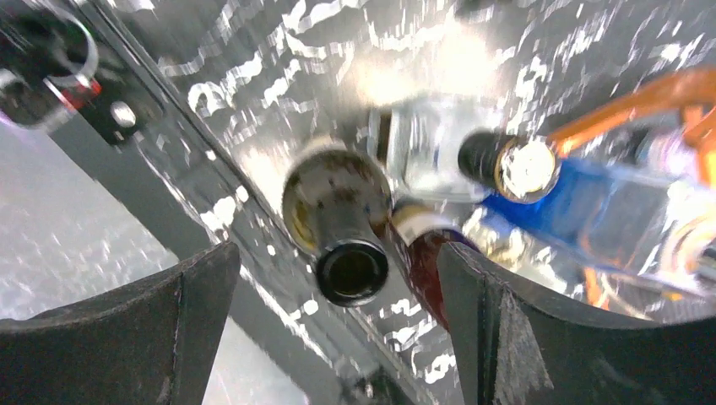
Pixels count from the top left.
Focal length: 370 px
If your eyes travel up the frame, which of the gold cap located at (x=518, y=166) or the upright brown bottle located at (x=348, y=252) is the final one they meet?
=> the gold cap
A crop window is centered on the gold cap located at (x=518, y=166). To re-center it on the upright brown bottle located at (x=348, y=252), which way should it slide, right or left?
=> left
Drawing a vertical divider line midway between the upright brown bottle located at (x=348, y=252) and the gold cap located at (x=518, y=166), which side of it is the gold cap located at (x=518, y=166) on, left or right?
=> right
